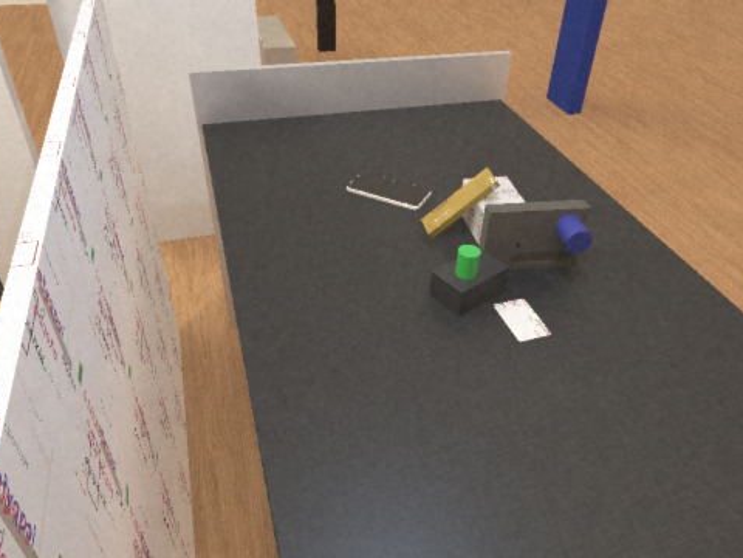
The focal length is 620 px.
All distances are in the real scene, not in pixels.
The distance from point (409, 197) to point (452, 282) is 32 centimetres.
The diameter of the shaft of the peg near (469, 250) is 3 centimetres.
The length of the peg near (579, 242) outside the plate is 5 centimetres.
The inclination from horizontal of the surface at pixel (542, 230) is 90°.
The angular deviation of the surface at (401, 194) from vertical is 89°.
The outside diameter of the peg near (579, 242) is 4 centimetres.
